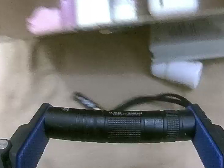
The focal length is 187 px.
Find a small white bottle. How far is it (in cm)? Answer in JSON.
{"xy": [175, 72], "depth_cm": 17.8}
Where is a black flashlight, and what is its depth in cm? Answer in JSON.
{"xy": [119, 125], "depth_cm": 9.7}
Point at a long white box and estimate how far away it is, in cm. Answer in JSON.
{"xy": [210, 40], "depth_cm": 16.2}
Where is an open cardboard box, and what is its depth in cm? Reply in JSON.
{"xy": [10, 10], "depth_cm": 21.8}
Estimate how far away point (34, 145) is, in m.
0.079
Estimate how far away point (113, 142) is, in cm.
9.8
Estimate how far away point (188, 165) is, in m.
0.165
